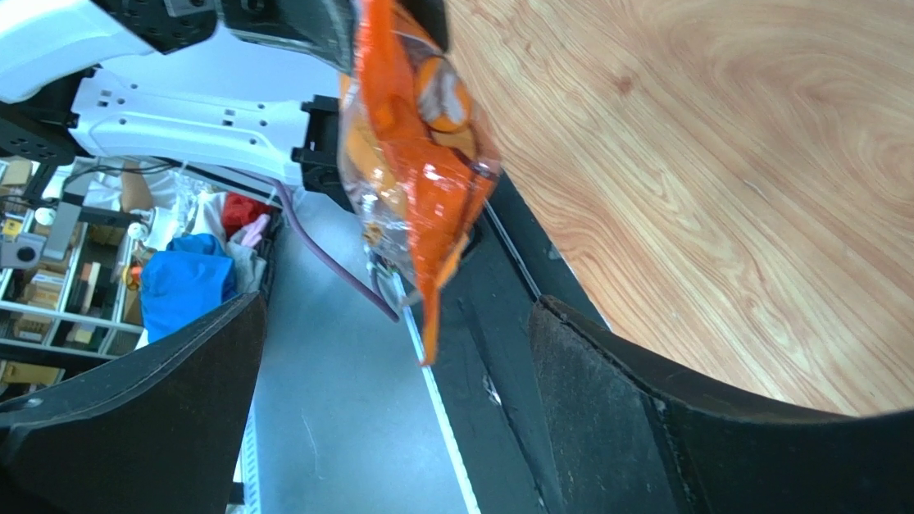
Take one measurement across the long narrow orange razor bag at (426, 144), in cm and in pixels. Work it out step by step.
True span ≈ 3.8 cm
Edges: (341, 176), (485, 122)
Apparent span = √((485 - 341)² + (176 - 122)²) = 154 px
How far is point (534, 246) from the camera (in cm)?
42.7
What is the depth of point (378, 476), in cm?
49.0
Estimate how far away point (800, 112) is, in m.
0.288
